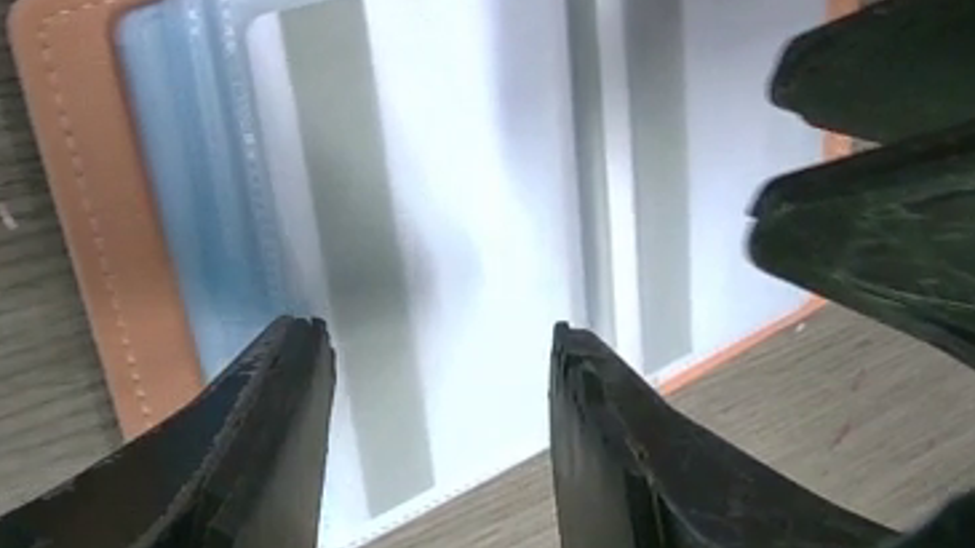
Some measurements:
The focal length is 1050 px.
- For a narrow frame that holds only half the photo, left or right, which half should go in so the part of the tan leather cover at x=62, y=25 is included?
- left
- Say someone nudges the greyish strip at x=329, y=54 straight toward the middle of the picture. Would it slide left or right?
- right
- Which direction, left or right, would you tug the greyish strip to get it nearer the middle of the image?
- right
